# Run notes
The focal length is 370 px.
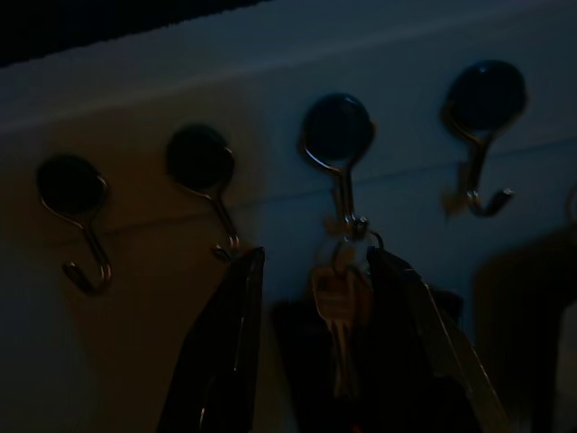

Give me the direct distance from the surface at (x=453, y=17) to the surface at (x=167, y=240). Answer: The actual distance between the surface at (x=453, y=17) and the surface at (x=167, y=240) is close to 10.2 cm.
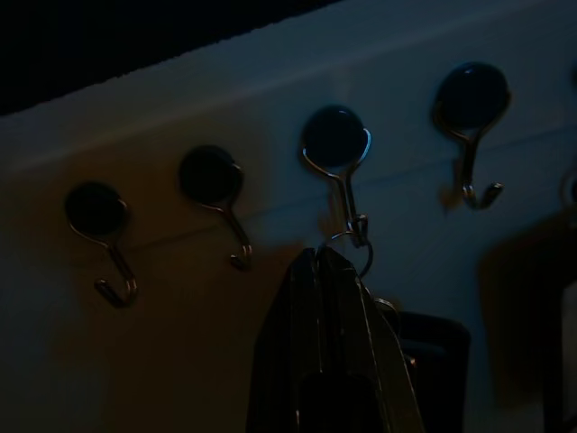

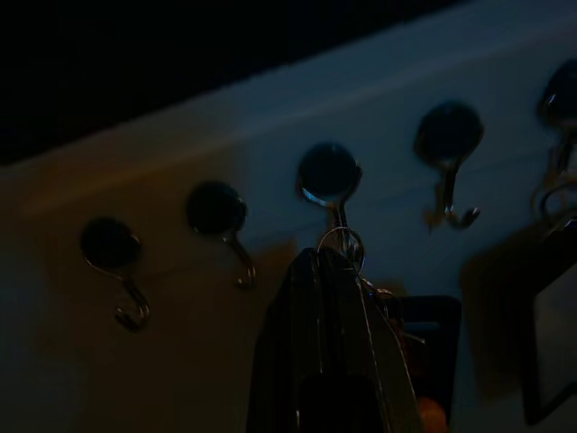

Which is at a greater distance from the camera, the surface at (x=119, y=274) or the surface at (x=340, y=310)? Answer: When the surface at (x=119, y=274) and the surface at (x=340, y=310) are compared by camera distance, the farther is the surface at (x=119, y=274).
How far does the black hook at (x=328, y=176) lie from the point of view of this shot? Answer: The black hook at (x=328, y=176) is at a depth of 11.9 cm.
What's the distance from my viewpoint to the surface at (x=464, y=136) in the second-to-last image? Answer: The camera is separated from the surface at (x=464, y=136) in the second-to-last image by 10.8 cm.
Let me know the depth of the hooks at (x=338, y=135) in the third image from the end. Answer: The hooks at (x=338, y=135) in the third image from the end sits 10.1 cm from the camera.
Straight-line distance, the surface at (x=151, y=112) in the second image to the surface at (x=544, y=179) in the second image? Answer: Going straight from the surface at (x=151, y=112) in the second image to the surface at (x=544, y=179) in the second image covers 12.6 cm.
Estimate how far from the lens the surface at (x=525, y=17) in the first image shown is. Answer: The picture puts the surface at (x=525, y=17) in the first image shown at a depth of 9.2 cm.
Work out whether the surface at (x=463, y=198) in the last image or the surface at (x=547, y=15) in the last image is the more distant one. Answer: Of the surface at (x=463, y=198) in the last image and the surface at (x=547, y=15) in the last image, the one with the larger depth is the surface at (x=463, y=198) in the last image.
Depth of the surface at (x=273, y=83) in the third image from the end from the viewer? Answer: From the lens, the surface at (x=273, y=83) in the third image from the end is about 9.7 cm away.
